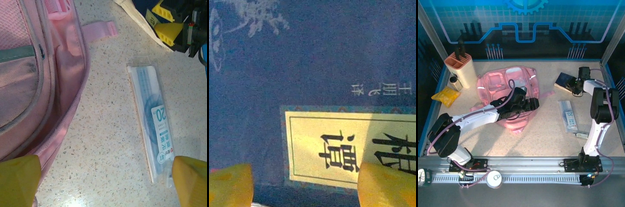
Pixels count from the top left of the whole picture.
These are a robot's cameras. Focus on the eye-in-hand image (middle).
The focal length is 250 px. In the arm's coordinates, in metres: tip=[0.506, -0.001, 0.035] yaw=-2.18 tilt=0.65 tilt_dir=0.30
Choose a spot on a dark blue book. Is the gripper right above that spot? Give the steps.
Dark blue book: pixel (352, 42)
Spot straight below the gripper: (320, 165)
Error right in the image ≈ 0.013 m
Error up in the image ≈ 0.049 m
Image right, in the arm's axes = (cos(yaw), sin(yaw)) = (cos(-2.18), sin(-2.18)) = (-0.572, -0.820)
Image up, in the arm's axes = (-sin(yaw), cos(yaw)) = (0.820, -0.572)
Move = error right × image right + error up × image up = 0.013 × (-0.572, -0.820) + 0.049 × (0.820, -0.572) = (0.033, -0.039) m
Target = tip + move = (0.506, -0.001) + (0.033, -0.039) = (0.539, -0.040) m
Distance to move = √(0.033² + (-0.039)²) = 0.051 m
Lined up (within 0.02 m)? 0.051 ≥ 0.02, so no
